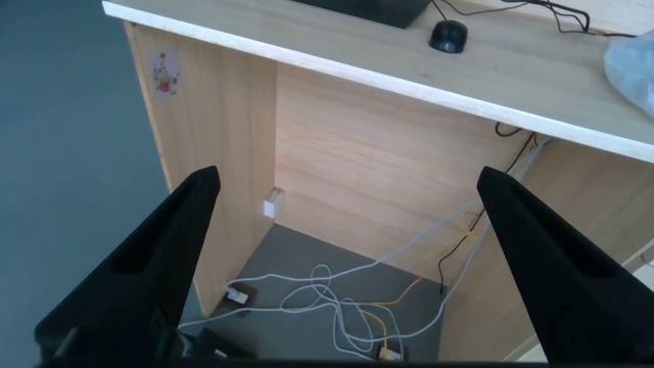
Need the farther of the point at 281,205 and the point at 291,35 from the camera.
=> the point at 281,205
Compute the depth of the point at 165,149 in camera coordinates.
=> approximately 63 cm
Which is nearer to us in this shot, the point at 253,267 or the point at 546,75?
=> the point at 546,75
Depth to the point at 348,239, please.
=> approximately 133 cm
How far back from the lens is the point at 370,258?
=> approximately 134 cm
